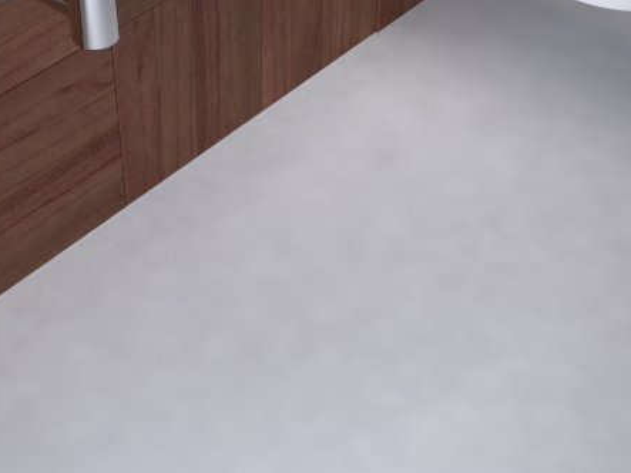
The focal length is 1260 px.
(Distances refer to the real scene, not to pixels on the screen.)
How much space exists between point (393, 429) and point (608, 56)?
956 mm

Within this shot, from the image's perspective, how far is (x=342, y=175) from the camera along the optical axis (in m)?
2.00

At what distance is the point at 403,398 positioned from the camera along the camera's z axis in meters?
1.67

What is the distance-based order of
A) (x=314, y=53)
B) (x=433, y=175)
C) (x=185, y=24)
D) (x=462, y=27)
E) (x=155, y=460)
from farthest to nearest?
(x=462, y=27), (x=314, y=53), (x=433, y=175), (x=185, y=24), (x=155, y=460)

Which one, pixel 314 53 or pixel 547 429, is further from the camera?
pixel 314 53

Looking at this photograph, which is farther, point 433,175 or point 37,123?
point 433,175

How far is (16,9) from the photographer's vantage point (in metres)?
1.55

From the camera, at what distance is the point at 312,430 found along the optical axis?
5.33ft

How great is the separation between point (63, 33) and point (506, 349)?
730 mm

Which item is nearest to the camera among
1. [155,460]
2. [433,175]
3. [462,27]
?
[155,460]

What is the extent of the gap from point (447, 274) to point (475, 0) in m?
0.75

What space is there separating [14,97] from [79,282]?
1.02ft

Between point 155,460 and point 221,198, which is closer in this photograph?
point 155,460

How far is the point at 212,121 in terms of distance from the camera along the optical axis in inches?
79.1

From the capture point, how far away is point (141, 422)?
1627mm

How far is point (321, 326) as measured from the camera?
1759mm

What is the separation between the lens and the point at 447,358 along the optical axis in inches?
67.8

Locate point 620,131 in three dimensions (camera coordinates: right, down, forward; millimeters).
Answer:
(509, -175, 2102)

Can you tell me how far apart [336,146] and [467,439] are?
0.61 metres

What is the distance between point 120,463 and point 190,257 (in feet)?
1.23

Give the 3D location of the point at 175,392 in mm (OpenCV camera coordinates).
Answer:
(-183, 204, 1666)

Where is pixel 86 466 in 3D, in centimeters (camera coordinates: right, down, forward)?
(-28, 28, 157)

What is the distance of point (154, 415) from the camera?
5.37 feet
